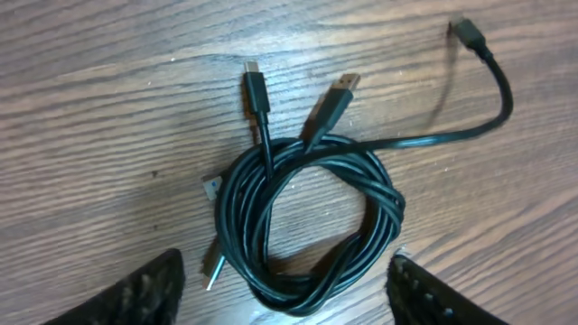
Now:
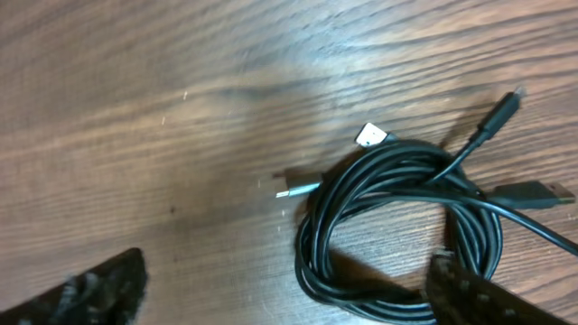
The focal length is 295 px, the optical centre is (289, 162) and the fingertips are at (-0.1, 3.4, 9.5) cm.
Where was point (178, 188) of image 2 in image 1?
[161, 150]
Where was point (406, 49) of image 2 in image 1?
[366, 30]
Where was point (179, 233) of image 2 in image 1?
[160, 197]
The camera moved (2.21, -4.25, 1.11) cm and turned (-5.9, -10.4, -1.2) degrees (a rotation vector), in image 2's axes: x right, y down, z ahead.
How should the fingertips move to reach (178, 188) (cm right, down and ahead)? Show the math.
In image 1: (161, 150)
Lens distortion: small
Without the rotation = (161, 150) rotated by (5.9, 10.4, 1.2) degrees = (220, 119)
Parallax in y = 119 - 188 = -69 px
Pixels from centre = 119 - 162 = -43 px
Depth = (focal length * move down - pixels from centre * move ahead) / parallax = (295 * (-4.25) - (-43) * 1.11) / (-69) = (-1253.75 - (-47.73)) / (-69) = -1206.02 / (-69) = 17.5 cm
Right of the camera = (x - centre x) * depth / focal length = (178 - 289) * 17.5 / 295 = -6.6 cm
Down from the camera = (y - centre y) * depth / focal length = (188 - 162) * 17.5 / 295 = 1.5 cm
From the fingertips = (right, down, depth) - fingertips = (-6.6, 1.5, 17.5) - (-0.1, 3.4, 9.5) = (-6.5, -1.9, 8.0) cm
Between the fingers? no
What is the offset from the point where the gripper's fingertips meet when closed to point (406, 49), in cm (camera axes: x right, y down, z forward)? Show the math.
In image 1: (366, 30)
Lens distortion: small
Without the rotation = (366, 30) rotated by (5.9, 10.4, 1.2) degrees = (437, -17)
Parallax in y = -17 - 49 = -66 px
Pixels from centre = -17 - 162 = -179 px
Depth = (focal length * move down - pixels from centre * move ahead) / parallax = (295 * (-4.25) - (-179) * 1.11) / (-66) = (-1253.75 - (-198.69)) / (-66) = -1055.06 / (-66) = 16.0 cm
Right of the camera = (x - centre x) * depth / focal length = (406 - 289) * 16.0 / 295 = 6.3 cm
Down from the camera = (y - centre y) * depth / focal length = (49 - 162) * 16.0 / 295 = -6.1 cm
From the fingertips = (right, down, depth) - fingertips = (6.3, -6.1, 16.0) - (-0.1, 3.4, 9.5) = (6.4, -9.5, 6.5) cm
Between the fingers? no
